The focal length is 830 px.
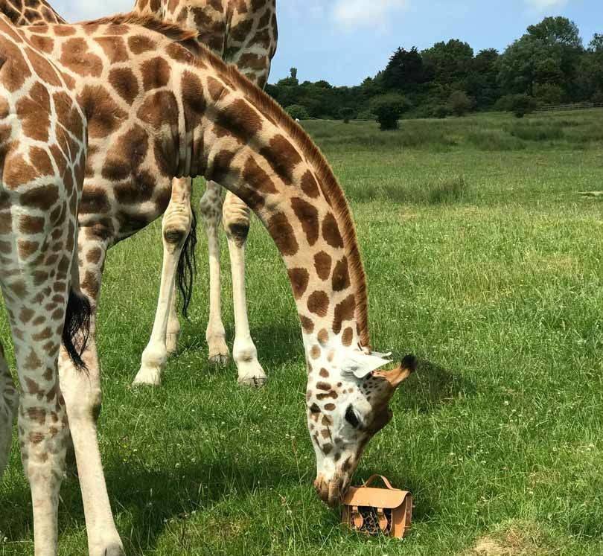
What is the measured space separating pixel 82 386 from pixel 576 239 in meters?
7.51

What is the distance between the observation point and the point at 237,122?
452 centimetres

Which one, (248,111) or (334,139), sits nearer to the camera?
(248,111)

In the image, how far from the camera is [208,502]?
4.64m

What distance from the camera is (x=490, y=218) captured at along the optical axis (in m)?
12.4

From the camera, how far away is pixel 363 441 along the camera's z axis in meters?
4.56

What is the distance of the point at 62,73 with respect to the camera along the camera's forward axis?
169 inches

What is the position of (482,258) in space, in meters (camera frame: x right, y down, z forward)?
(2.09, -0.22, 9.56)

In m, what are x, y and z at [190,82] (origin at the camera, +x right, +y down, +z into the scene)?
(-0.60, -1.06, 4.49)

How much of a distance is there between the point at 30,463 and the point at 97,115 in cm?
184

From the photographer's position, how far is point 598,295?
25.6ft

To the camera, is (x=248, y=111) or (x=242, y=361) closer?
(x=248, y=111)

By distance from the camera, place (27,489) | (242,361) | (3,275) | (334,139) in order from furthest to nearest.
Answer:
(334,139), (242,361), (27,489), (3,275)

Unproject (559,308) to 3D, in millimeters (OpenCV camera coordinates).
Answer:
(2341, 277, 7520)

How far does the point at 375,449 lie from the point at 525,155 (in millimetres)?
24862

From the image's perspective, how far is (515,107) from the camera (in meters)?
63.8

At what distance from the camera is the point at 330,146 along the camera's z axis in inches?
1356

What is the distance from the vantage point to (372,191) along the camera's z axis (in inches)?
674

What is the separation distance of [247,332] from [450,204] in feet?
30.2

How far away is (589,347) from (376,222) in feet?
20.4

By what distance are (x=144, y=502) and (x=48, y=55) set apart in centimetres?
250

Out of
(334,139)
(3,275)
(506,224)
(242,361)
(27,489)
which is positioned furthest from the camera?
(334,139)
